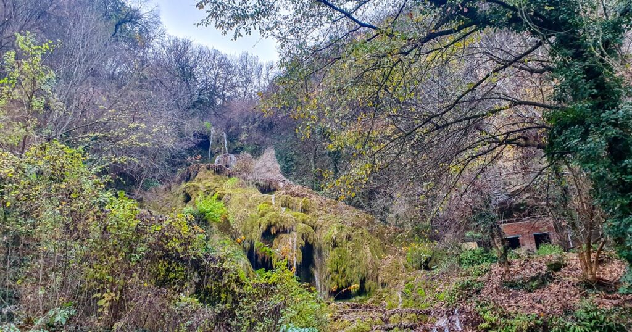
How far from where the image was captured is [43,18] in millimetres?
11719

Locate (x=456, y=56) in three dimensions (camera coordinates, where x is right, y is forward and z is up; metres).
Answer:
(2.53, 5.56, 1.98)

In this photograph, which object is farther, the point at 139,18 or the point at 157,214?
the point at 139,18

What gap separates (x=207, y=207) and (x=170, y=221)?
511 centimetres

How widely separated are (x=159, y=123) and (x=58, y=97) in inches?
135

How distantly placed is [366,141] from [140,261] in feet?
12.2

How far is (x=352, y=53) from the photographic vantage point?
161 inches

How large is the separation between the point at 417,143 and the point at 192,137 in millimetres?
14700

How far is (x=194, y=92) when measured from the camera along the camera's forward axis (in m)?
20.9

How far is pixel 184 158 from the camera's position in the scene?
15.9 metres

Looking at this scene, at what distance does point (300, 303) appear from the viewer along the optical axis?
4.59m

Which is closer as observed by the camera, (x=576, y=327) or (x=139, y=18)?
(x=576, y=327)

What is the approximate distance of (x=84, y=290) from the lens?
381 centimetres

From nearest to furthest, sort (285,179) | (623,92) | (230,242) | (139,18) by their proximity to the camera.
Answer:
1. (623,92)
2. (230,242)
3. (285,179)
4. (139,18)

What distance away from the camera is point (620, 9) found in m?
3.71

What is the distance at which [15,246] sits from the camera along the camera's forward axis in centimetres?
399

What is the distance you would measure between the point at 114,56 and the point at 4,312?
1354 centimetres

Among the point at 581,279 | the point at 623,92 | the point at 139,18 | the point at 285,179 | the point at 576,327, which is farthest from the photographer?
the point at 139,18

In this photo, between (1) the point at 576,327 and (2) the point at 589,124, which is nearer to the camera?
(2) the point at 589,124

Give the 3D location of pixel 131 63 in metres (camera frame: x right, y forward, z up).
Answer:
(-8.88, 14.87, 4.95)

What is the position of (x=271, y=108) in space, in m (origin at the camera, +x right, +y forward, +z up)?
(-0.76, 5.20, 0.96)

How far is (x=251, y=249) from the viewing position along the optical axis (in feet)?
32.0

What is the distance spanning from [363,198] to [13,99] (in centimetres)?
939
